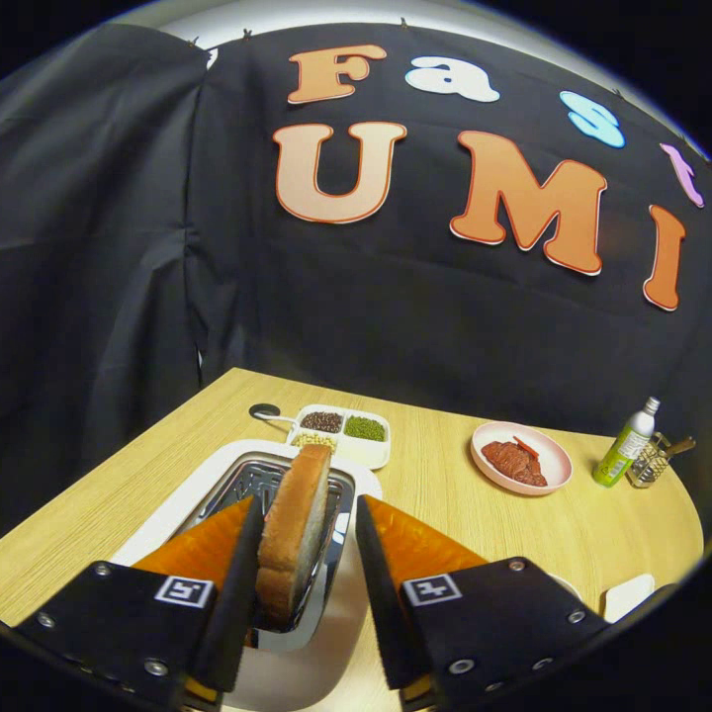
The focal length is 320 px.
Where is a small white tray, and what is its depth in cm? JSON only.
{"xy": [366, 451], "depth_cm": 46.5}
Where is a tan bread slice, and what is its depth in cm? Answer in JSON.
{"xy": [291, 542], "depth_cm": 9.0}
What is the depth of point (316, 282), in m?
0.76
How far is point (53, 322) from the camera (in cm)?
53.1
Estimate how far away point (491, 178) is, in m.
0.49
